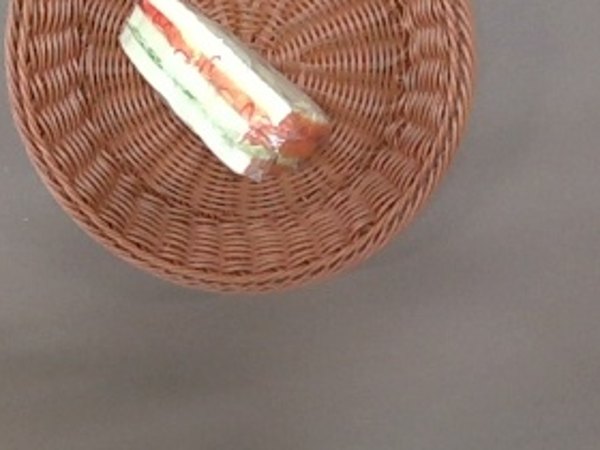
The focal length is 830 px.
Do you have the sandwich in sight? True or false?
Answer: True
At what distance from the camera does the basket at <93, 185> appear? If it isn't there, say "None".
Answer: About 56.2cm
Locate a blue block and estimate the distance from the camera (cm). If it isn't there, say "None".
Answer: None
What's the camera depth reading for point <86, 144>?
Answer: About 56.7cm
